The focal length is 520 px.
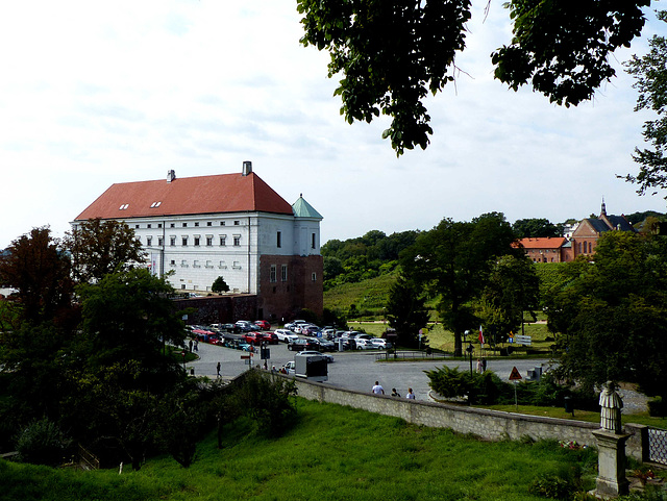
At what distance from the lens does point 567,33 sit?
726cm

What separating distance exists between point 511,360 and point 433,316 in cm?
3696

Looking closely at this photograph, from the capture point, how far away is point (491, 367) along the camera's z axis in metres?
34.9

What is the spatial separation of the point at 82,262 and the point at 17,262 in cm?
564

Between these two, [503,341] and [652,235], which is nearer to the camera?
[652,235]

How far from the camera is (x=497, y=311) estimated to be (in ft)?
144

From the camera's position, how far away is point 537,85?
308 inches

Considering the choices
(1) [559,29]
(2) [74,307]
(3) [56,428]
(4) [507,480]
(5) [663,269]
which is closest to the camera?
(1) [559,29]

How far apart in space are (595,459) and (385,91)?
10.6 m

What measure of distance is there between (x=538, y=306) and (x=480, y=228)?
17.4 metres

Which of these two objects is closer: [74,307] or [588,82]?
[588,82]

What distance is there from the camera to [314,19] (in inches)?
311

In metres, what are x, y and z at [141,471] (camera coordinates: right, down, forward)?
(-6.43, 7.39, 17.42)

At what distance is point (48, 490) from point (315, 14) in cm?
1157

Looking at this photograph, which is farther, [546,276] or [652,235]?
[546,276]

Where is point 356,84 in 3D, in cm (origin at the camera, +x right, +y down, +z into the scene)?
(36, -253, 795)

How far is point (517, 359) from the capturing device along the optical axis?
126 feet

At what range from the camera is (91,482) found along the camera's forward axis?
12438 mm

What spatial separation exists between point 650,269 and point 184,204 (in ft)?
178

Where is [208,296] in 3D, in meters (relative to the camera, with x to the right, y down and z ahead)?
(-14.01, 5.16, 58.62)

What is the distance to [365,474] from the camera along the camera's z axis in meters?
14.3

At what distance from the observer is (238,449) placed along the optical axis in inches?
821

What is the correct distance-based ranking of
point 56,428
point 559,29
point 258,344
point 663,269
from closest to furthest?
point 559,29
point 56,428
point 663,269
point 258,344
